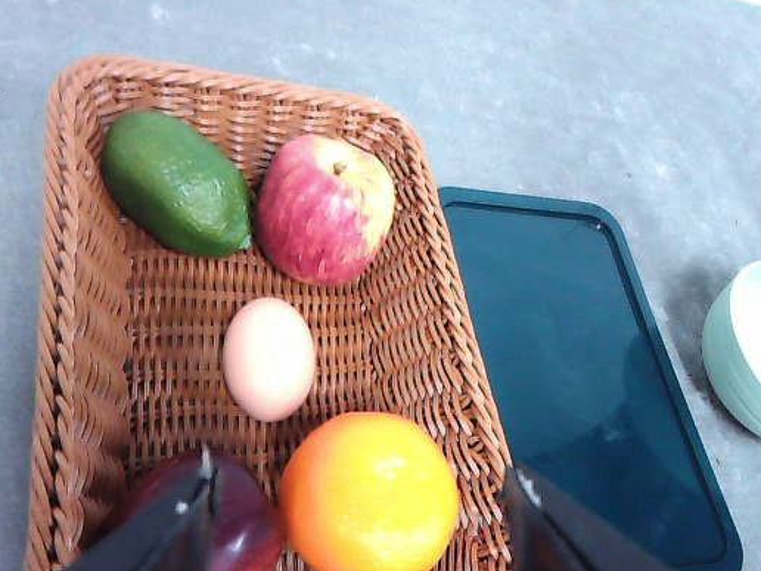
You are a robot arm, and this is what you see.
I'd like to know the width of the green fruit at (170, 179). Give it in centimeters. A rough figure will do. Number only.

5

